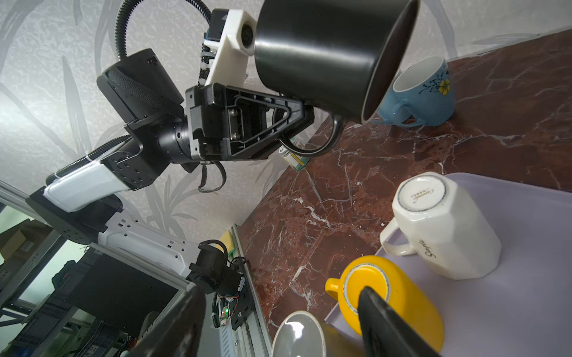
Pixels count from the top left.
How far is the yellow mug @ (374, 272) from where the fingertips are, in m? -> 0.165
What is the current distance between the fingertips and the black mug @ (330, 47), in m? -> 0.139
Should the arm shift up or down, in the image from its camera, to be aimed at the base-up grey mug @ (307, 337)? -> down
Does the TCP fall short of the base-up grey mug @ (307, 337) after 0.02 m along its heading? Yes or no? -> Yes
Where's the base-up grey mug @ (307, 337) relative to the claw, left or right? -> right
